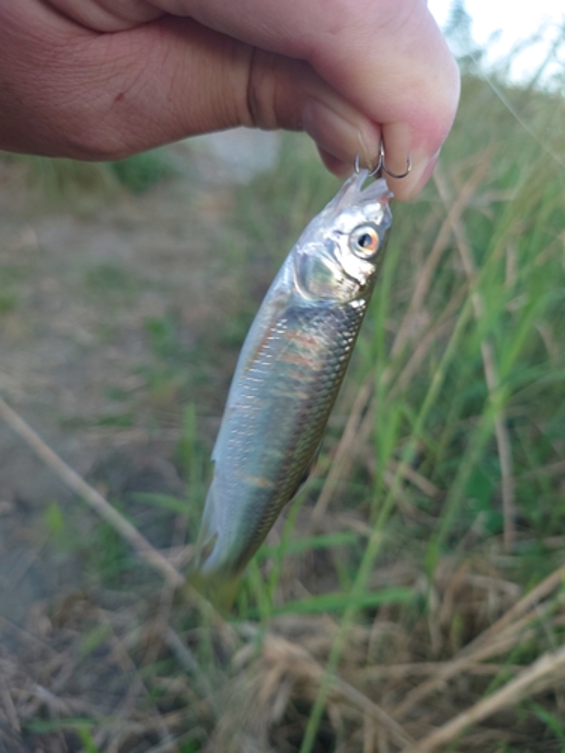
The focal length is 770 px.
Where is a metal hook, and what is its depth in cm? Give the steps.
Location: (383, 166)
Edge pixels: (354, 163), (410, 169)
Apparent size = sqrt((410 - 354)^2 + (169 - 163)^2) = 56 px
Physical size: about 1.1 cm
Depth = focal length * physical size / apparent size = 770 * 1.1 / 56 = 15.1 cm
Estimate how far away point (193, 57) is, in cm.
15.9
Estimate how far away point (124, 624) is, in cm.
18.9
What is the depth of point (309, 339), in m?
0.14
